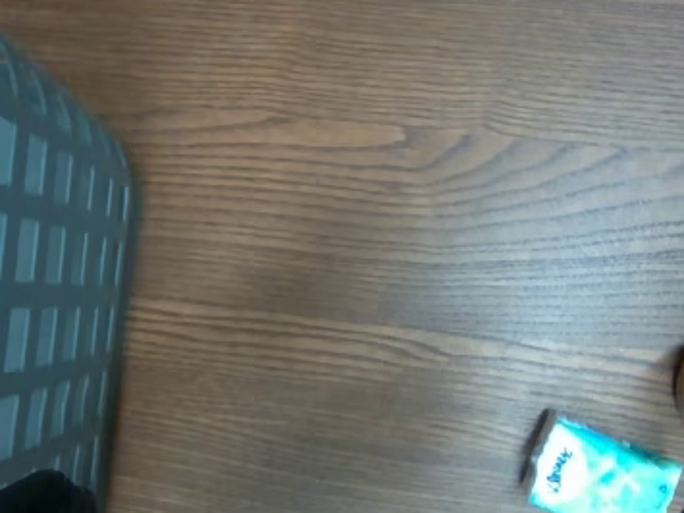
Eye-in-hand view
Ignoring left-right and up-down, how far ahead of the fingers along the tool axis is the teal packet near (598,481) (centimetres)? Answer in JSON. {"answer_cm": 19.1}
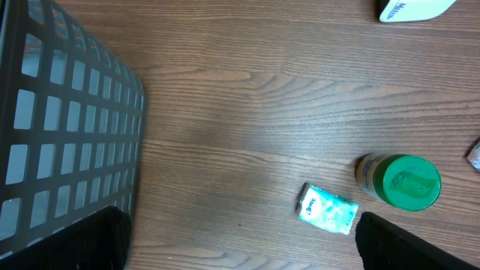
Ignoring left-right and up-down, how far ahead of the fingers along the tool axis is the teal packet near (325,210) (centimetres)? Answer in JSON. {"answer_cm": 19.1}
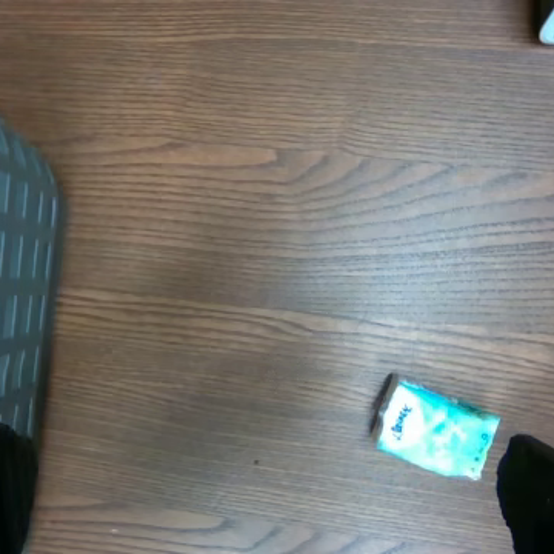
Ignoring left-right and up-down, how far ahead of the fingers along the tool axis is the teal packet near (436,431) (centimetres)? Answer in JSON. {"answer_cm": 19.1}
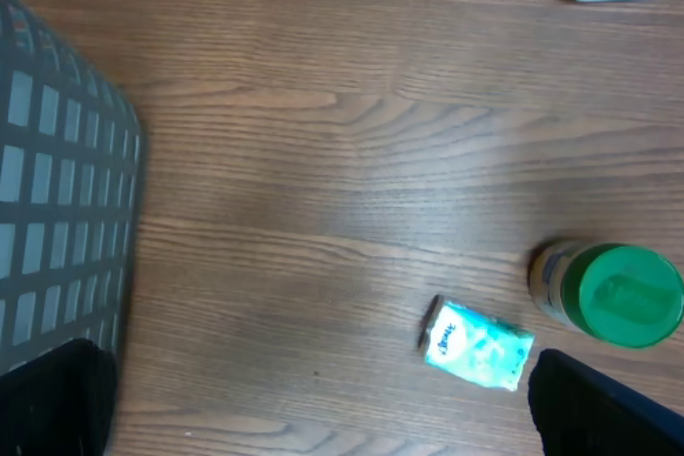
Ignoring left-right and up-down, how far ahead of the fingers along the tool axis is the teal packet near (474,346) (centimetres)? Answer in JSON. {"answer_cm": 19.1}
